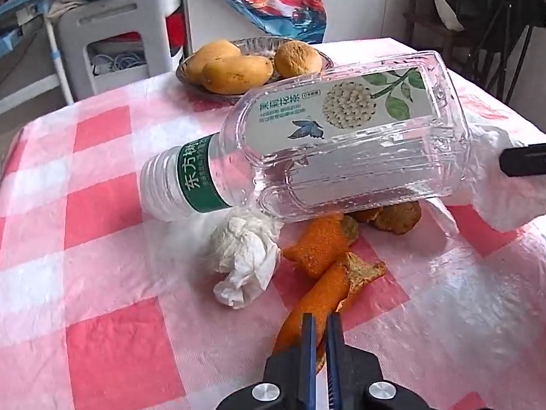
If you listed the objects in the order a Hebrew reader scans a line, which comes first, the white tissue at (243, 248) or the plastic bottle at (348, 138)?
The plastic bottle
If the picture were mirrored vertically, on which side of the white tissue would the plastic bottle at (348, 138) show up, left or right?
Right
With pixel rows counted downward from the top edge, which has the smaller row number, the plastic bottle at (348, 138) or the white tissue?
The plastic bottle
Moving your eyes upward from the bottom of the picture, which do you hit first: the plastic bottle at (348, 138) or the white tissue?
The white tissue
